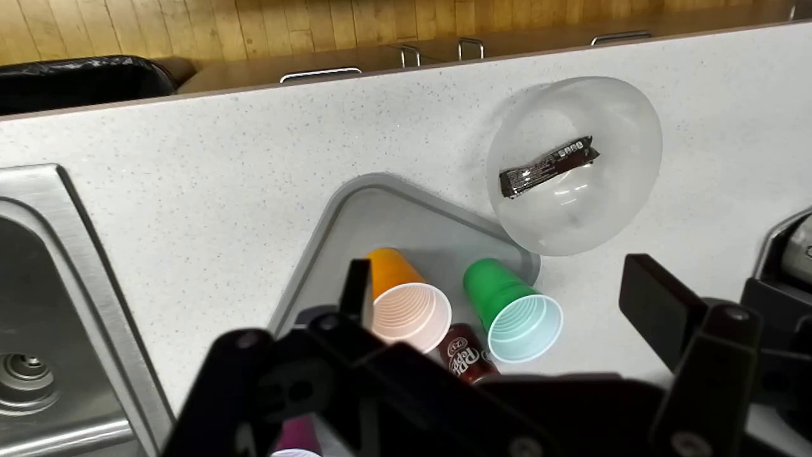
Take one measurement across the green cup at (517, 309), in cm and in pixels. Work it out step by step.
Real size ≈ 12.5 cm
Endpoints: (496, 260), (537, 356)
Size in the image = sqrt((537 - 496)^2 + (356 - 260)^2) = 104 px
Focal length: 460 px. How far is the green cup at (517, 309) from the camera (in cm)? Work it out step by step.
Depth = focal length * real size / size in the image = 460 * 12.5 / 104 = 55.3 cm
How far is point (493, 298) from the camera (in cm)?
52.4
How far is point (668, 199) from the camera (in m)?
0.65
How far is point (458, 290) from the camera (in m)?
0.62
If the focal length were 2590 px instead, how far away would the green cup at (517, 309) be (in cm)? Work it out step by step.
Depth = focal length * real size / size in the image = 2590 * 12.5 / 104 = 311.3 cm
